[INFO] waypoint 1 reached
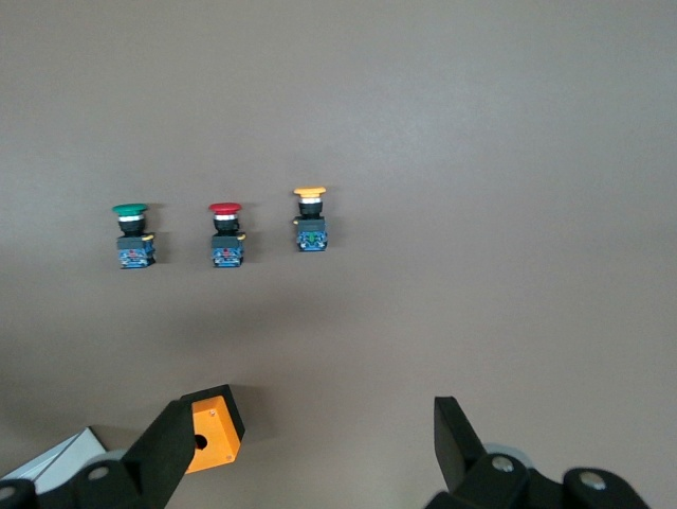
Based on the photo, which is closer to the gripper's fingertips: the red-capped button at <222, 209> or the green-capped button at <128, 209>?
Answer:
The red-capped button
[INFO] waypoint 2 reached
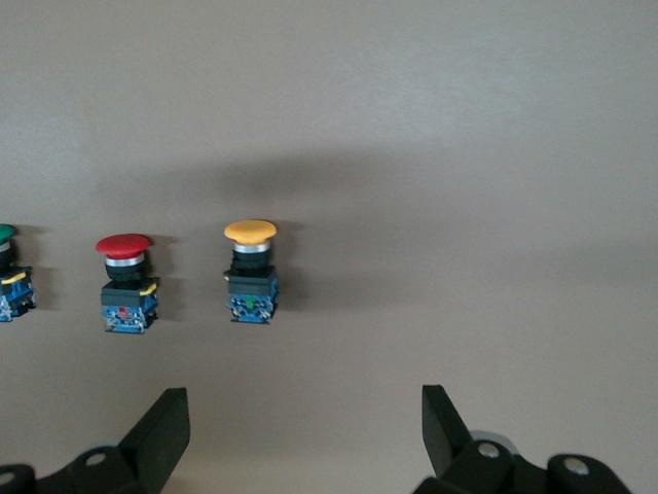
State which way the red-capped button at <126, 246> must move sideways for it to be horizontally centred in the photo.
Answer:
Right
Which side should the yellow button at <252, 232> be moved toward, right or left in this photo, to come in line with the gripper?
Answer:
Right
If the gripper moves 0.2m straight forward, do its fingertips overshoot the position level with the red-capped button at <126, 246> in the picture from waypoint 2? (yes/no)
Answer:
Yes
